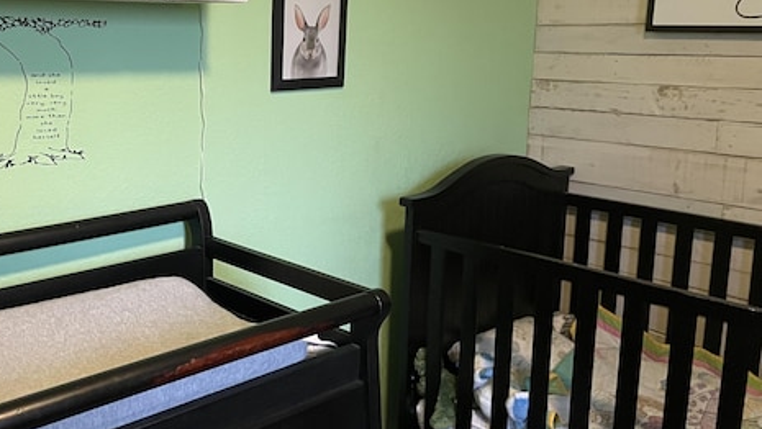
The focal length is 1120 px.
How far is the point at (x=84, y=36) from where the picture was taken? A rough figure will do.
around 86 in

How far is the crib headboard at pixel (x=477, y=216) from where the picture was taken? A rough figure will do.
around 113 in

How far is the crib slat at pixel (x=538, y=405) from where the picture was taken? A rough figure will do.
around 96 in

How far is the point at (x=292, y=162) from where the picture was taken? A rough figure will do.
around 103 in

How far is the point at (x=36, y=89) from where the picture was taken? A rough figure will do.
around 84 in

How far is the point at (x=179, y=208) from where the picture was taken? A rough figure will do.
around 92 in

